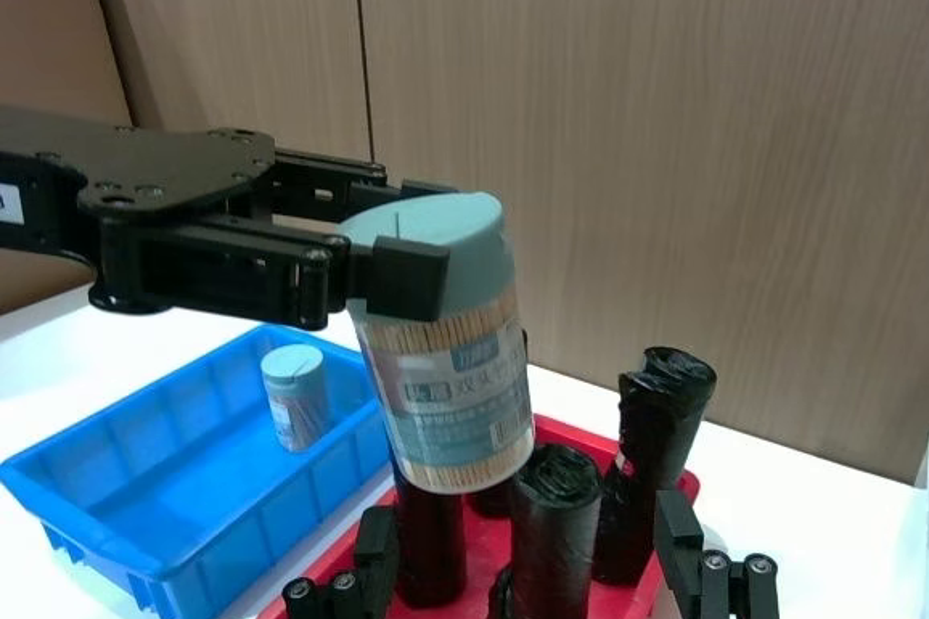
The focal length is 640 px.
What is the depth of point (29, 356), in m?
0.680
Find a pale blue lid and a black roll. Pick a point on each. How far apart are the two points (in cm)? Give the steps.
Pale blue lid: pixel (458, 221), depth ≈ 17.0 cm
Black roll: pixel (540, 592), depth ≈ 31.2 cm
Gap in the image plane ≈ 16.4 cm
Depth gap = 31.2 - 17.0 = 14.2 cm
Straight-line distance = √(gap in the image plane² + depth gap²) = √(16.4² + 14.2²) = 21.7 cm
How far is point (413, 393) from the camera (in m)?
0.177
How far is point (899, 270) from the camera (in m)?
0.470
